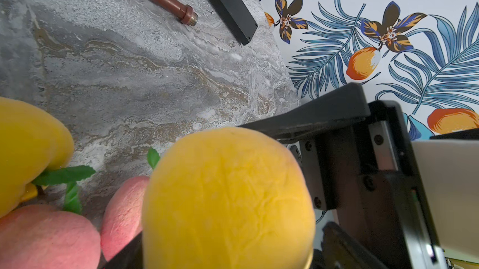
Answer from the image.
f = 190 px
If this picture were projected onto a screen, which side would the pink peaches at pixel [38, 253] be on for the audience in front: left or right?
left
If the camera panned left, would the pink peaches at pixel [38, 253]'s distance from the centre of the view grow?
no
